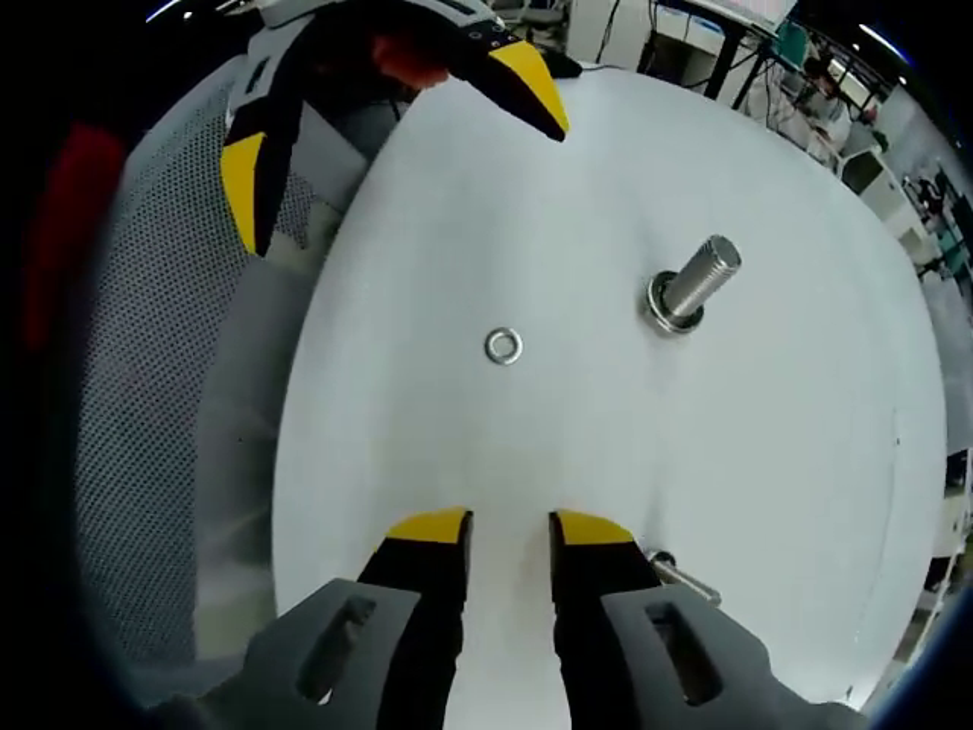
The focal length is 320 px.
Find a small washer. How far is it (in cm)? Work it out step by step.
Pixel: (497, 335)
Endpoints: (484, 345), (522, 345)
Span in pixels = 522 - 484 = 38 px
True span: about 1.9 cm
Depth = focal length * true span / span in pixels = 320 * 1.9 / 38 = 16.0 cm
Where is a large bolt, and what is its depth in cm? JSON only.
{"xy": [674, 295], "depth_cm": 13.9}
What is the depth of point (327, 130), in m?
0.169
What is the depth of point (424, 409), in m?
0.155
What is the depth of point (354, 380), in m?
0.160
